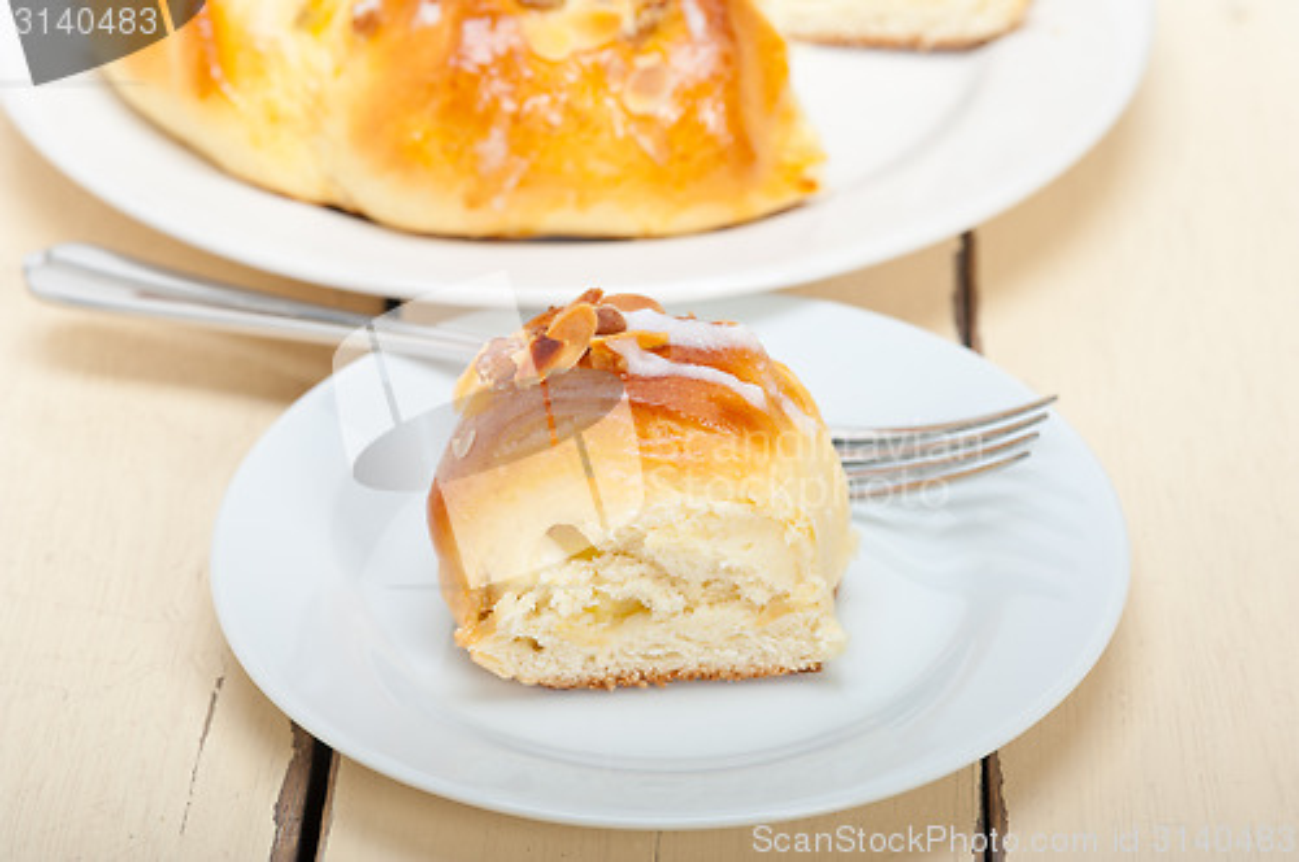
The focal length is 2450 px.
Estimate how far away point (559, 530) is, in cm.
38.4
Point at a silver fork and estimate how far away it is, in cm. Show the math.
Position in the image: (461, 346)
Edge pixels: (24, 268), (1014, 463)
Span in pixels = sqrt((1014 - 24)**2 + (463 - 268)**2) = 1009 px
True span ~ 18.8 cm
Depth = focal length * true span / span in pixels = 2450 * 18.8 / 1009 = 45.6 cm
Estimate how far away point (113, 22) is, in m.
0.51
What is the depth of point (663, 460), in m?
0.38
